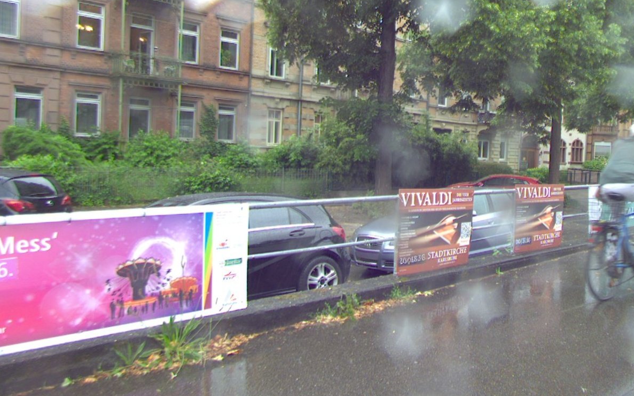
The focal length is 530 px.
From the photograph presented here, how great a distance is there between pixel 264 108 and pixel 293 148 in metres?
5.46

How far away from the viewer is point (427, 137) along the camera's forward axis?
26.4 m

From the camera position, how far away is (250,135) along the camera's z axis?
28.1 m

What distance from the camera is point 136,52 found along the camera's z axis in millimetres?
23084

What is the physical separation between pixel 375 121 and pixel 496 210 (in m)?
6.40

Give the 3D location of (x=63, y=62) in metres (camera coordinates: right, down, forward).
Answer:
(-10.34, -5.41, 23.01)

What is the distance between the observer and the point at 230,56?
1074 inches

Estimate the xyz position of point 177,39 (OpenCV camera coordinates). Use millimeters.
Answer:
(-6527, -7208, 25565)

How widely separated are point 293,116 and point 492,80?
18.4 metres

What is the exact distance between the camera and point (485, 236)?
9042mm

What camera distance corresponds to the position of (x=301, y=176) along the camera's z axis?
71.8ft

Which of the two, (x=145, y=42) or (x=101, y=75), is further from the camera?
(x=145, y=42)

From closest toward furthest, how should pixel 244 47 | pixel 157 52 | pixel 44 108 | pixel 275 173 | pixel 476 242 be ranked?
pixel 476 242 → pixel 275 173 → pixel 44 108 → pixel 157 52 → pixel 244 47

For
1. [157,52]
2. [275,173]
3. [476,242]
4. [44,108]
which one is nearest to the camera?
[476,242]

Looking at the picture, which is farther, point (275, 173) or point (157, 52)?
point (157, 52)

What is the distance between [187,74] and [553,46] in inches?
709

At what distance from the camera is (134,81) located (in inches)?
969

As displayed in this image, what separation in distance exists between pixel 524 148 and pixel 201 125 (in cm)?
2845

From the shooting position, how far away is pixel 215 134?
88.6 ft

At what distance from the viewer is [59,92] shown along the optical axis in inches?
907

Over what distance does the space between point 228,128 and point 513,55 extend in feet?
65.1

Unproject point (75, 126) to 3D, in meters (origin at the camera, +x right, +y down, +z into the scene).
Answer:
(-10.13, -2.99, 23.83)

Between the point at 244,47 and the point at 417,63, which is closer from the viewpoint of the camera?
the point at 417,63
